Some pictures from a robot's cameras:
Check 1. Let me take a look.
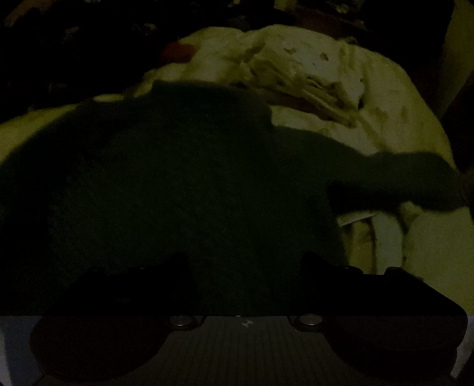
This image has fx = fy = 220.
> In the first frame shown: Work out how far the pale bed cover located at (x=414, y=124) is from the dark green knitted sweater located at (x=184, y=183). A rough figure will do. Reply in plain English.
The pale bed cover located at (x=414, y=124) and the dark green knitted sweater located at (x=184, y=183) are 360 mm apart.
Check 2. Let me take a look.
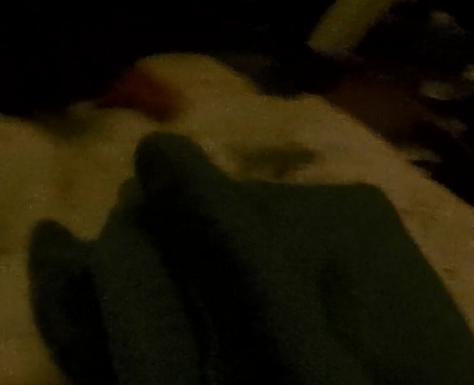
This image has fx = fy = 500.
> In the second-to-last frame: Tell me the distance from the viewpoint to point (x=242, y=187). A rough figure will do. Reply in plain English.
The estimated depth of point (x=242, y=187) from the camera is 172 mm.
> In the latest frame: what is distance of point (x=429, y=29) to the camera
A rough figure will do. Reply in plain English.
Measured from the camera, point (x=429, y=29) is 1574 mm away.
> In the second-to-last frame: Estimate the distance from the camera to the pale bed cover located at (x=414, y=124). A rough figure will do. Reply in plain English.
As far as I can tell, the pale bed cover located at (x=414, y=124) is 269 mm from the camera.
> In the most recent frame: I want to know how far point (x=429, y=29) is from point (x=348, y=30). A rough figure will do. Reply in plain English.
The estimated distance from point (x=348, y=30) to point (x=429, y=29) is 282 mm.
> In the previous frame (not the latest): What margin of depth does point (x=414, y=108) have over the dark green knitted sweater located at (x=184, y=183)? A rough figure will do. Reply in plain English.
With the dark green knitted sweater located at (x=184, y=183) set to zero depth, point (x=414, y=108) sits at 120 mm.
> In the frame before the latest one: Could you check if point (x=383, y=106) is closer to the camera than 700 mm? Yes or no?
Yes
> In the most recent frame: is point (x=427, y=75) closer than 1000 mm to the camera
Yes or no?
No
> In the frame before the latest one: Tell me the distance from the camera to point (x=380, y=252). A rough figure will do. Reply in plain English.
Seen from the camera, point (x=380, y=252) lies at a depth of 158 mm.
